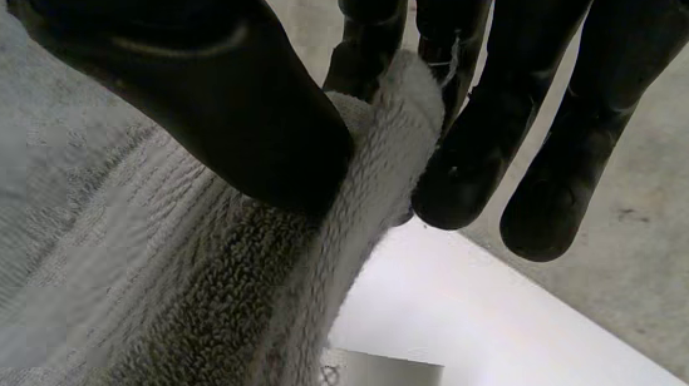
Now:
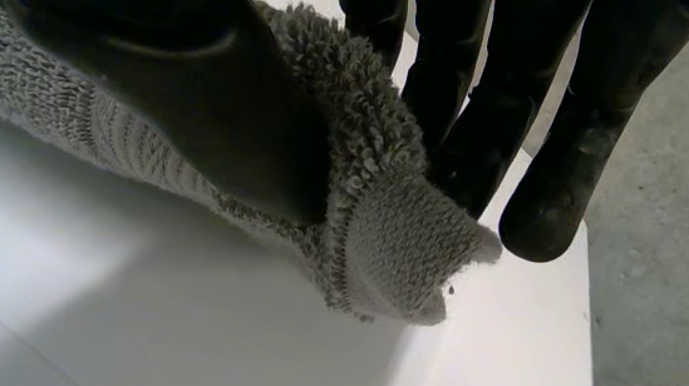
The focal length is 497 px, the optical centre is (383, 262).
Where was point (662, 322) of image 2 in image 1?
out of view
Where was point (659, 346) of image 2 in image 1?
out of view
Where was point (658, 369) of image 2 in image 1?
out of view
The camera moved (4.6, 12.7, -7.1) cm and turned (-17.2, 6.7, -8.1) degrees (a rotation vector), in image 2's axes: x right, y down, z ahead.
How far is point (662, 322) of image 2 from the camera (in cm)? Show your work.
Match in image 1: out of view, so can't triangulate
Estimated depth ≈ 65.2 cm
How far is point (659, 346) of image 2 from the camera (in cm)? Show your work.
Match in image 1: out of view, so can't triangulate
Estimated depth ≈ 66.8 cm
